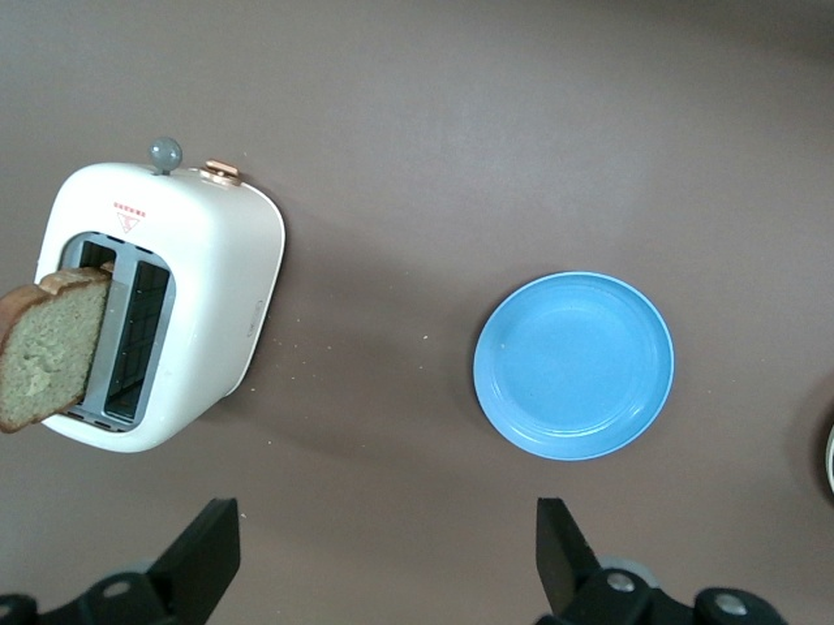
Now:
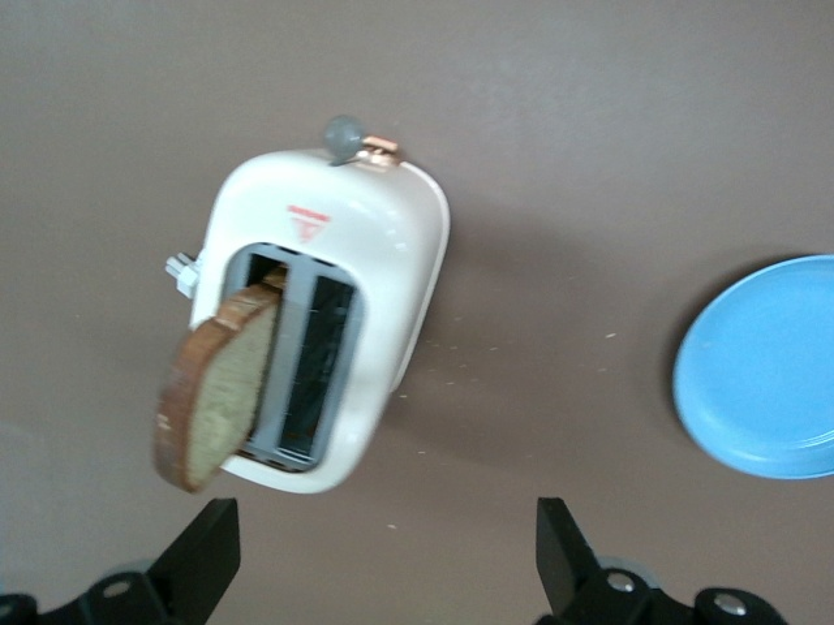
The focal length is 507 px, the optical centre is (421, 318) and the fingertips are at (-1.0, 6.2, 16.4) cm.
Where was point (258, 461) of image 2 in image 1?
[85, 422]
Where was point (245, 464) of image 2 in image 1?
[72, 423]
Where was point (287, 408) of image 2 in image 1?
[113, 374]
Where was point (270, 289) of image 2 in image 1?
[102, 272]
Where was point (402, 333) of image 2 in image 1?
[212, 313]
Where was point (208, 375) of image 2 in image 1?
[20, 325]
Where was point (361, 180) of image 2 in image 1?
[177, 187]
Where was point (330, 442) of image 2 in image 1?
[148, 403]
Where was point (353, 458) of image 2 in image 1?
[171, 421]
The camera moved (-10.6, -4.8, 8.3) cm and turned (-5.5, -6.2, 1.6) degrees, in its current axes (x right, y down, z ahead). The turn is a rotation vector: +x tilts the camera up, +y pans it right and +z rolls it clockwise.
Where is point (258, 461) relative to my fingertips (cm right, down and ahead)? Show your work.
Match in image 1: (85, 422)
Lens distortion: small
Corrected for the turn = (85, 422) rotated by (5.5, 6.2, -1.6) degrees = (165, 375)
Shift in x = 165 - 258 = -93 px
Pixels from centre = 165 - 421 = -256 px
Depth = (focal length * move right - pixels from centre * move ahead) / shift = (507 * (-10.6) - (-256) * 8.3) / (-93) = (-5374.2 - (-2124.8)) / (-93) = -3249.4 / (-93) = 34.9 cm
Right of the camera ≈ -11.3 cm
Down from the camera ≈ 10.0 cm
Offset = (right, down, depth) - fingertips = (-11.3, 10.0, 34.9) - (-1.0, 6.2, 16.4) = (-10.3, 3.8, 18.5) cm
If I closed now, would that point be between the fingertips? no
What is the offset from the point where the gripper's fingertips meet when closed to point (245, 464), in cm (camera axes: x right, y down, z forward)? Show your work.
Match in image 1: (72, 423)
Lens distortion: small
Corrected for the turn = (72, 423) rotated by (5.5, 6.2, -1.6) degrees = (154, 376)
Shift in x = 154 - 245 = -91 px
Pixels from centre = 154 - 421 = -267 px
Depth = (focal length * move right - pixels from centre * move ahead) / shift = (507 * (-10.6) - (-267) * 8.3) / (-91) = (-5374.2 - (-2216.1)) / (-91) = -3158.1 / (-91) = 34.7 cm
Right of the camera ≈ -12.1 cm
Down from the camera ≈ 10.1 cm
Offset = (right, down, depth) - fingertips = (-12.1, 10.1, 34.7) - (-1.0, 6.2, 16.4) = (-11.1, 3.9, 18.3) cm
If I closed now, would that point be between the fingertips? no
